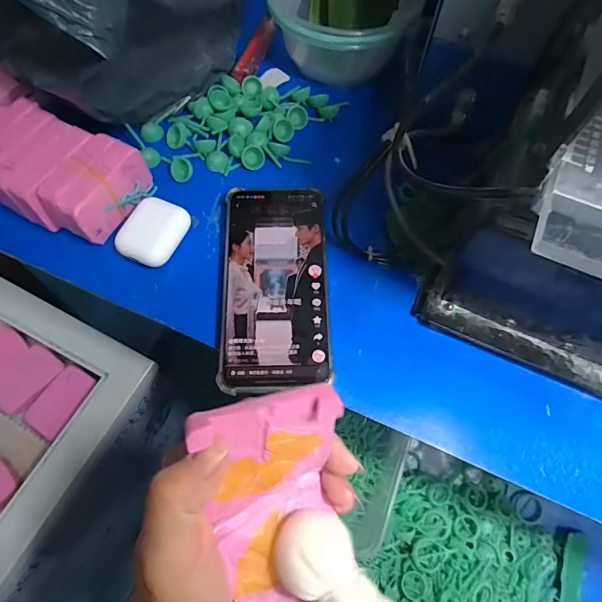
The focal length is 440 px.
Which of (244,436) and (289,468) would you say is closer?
(244,436)

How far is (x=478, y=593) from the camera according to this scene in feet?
1.176

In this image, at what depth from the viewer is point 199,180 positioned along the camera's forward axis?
1.212 feet

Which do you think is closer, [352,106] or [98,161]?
[98,161]

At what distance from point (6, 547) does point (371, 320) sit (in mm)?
368

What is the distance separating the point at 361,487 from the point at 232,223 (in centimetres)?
25.4

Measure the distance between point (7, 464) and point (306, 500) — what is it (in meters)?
0.358

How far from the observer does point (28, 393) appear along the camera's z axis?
0.465 meters

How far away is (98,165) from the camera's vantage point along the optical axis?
312 millimetres

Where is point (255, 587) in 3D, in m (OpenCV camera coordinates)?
(-0.023, 0.143, 0.218)

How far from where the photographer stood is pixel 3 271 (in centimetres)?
48.6

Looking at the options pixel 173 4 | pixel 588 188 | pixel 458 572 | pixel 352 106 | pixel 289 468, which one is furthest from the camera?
pixel 352 106

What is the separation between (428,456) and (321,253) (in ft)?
0.726

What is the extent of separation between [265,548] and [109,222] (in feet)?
0.825

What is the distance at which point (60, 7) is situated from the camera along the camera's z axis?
244 mm

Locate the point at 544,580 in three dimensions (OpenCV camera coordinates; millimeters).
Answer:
(211, 242, 379)

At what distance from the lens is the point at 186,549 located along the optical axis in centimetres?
17.3

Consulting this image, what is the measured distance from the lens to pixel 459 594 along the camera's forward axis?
355mm

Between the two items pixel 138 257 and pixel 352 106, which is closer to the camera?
pixel 138 257

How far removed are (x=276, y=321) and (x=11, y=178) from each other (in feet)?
0.699

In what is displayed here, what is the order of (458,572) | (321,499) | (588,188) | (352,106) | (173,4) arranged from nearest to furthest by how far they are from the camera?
(588,188) < (321,499) < (173,4) < (458,572) < (352,106)

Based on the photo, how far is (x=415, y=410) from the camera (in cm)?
29.9

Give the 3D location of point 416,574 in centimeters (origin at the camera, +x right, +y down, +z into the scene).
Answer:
(9.6, 22.8, 36.5)
